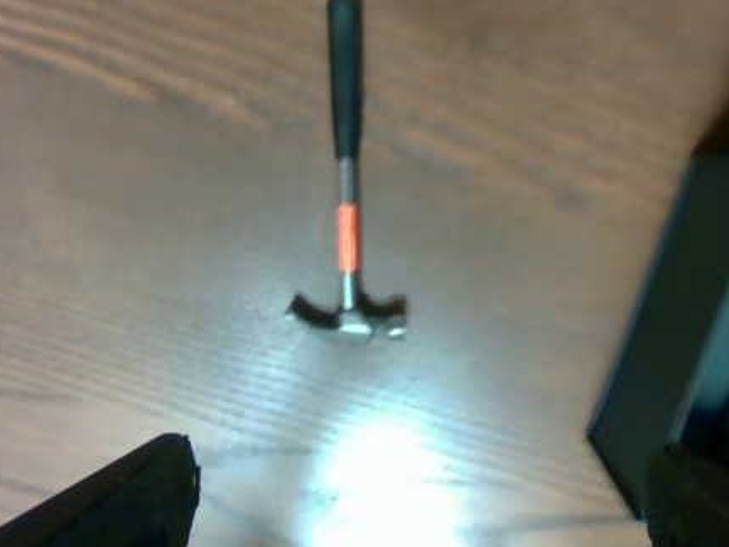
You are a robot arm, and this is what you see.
1. I'd like the distance from the camera to point (19, 235). Give it in millimetres. Roughly is fine. Tell me briefly.
The picture puts point (19, 235) at a depth of 326 mm.
2. I'm trying to tell which is farther from the camera, point (284, 514) or point (478, 164). Answer in a sentence.
Of point (284, 514) and point (478, 164), the one sitting further away is point (284, 514).
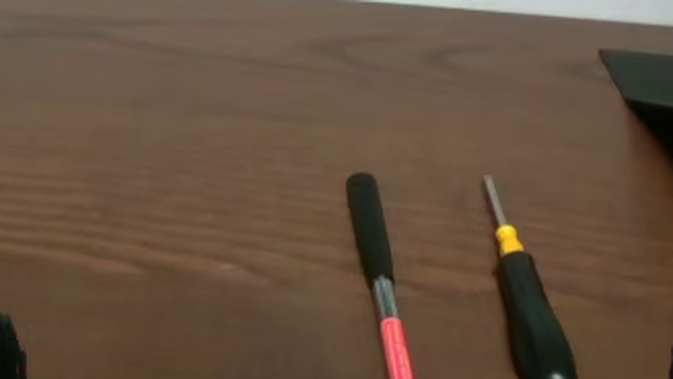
3. I'd like the distance from the camera to point (377, 252). Give it in millimetres. Roughly is fine. Tell me briefly.
The picture puts point (377, 252) at a depth of 337 mm.
4. I'm trying to tell which is farther from the camera, point (585, 118) or point (587, 258). Answer in a sentence.
Of point (585, 118) and point (587, 258), the one sitting further away is point (585, 118).
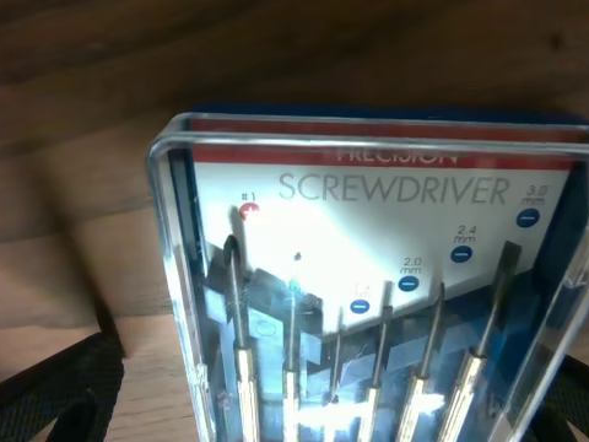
5. I'd like the distance from the camera to point (7, 219). Give it in millimetres. Roughly is fine. Tell me briefly.
The picture puts point (7, 219) at a depth of 83 mm.
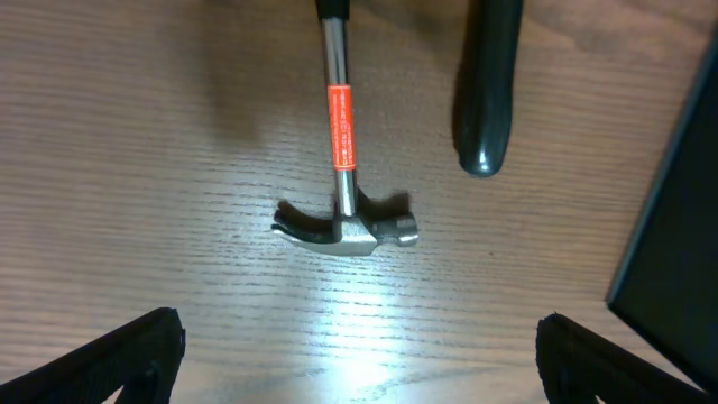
6. I'd like the distance from the camera to point (121, 264). Give it in millimetres. Roughly is fine. Tell me briefly.
The picture puts point (121, 264) at a depth of 174 mm.
